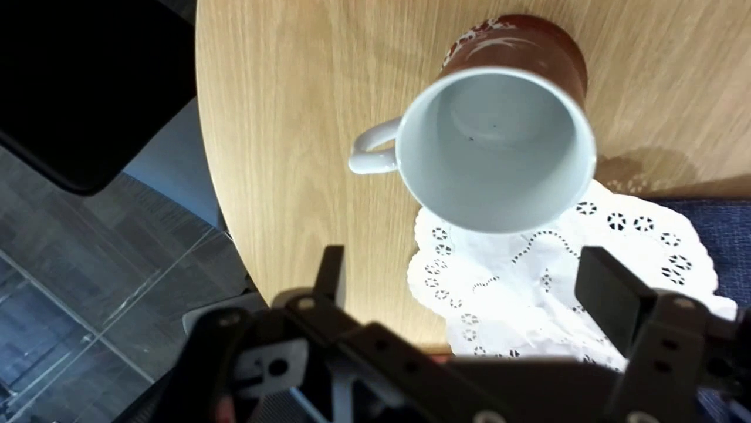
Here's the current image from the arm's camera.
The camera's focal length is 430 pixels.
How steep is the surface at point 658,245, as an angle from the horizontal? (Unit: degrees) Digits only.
23

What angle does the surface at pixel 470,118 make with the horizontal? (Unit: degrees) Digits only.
8

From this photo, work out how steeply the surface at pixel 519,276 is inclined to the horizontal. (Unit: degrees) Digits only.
19

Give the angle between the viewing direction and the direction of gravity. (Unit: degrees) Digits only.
42

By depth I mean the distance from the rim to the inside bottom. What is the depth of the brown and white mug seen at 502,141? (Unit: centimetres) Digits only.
8.7

